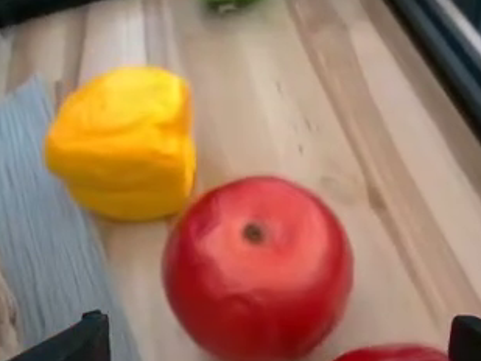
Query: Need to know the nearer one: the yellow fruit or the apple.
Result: the apple
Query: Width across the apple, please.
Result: about 7.3 centimetres
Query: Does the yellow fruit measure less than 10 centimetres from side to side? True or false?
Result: true
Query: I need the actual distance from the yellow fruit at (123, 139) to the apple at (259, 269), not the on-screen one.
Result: about 11.0 centimetres
